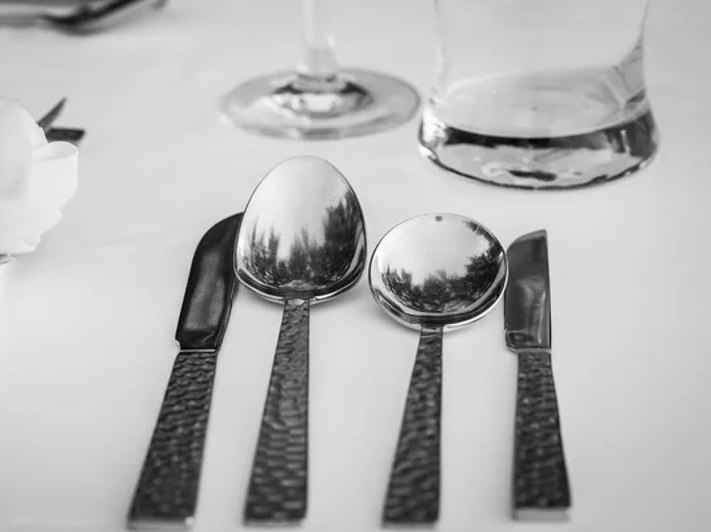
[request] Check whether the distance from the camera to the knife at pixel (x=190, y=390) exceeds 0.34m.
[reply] yes
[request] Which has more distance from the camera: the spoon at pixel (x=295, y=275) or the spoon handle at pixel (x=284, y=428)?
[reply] spoon
